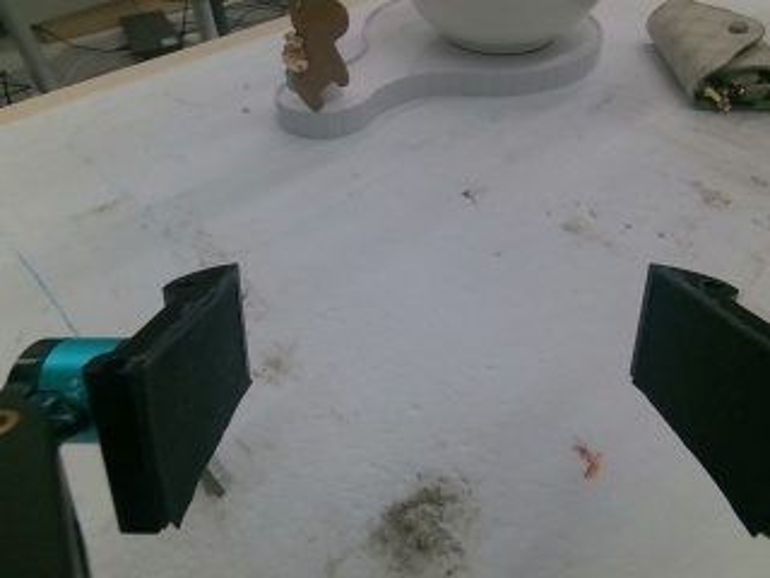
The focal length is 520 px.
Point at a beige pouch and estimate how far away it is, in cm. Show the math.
Location: (732, 73)
Endpoints: (691, 99), (765, 41)
Span in the image = sqrt((765 - 691)**2 + (99 - 41)**2) = 94 px
Physical span ~ 5.9 cm
Distance from the camera = focal length * physical span / span in the image = 520 * 5.9 / 94 = 32.6 cm
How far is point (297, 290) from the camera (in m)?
0.211
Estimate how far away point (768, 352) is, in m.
0.071
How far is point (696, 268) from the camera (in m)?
0.215
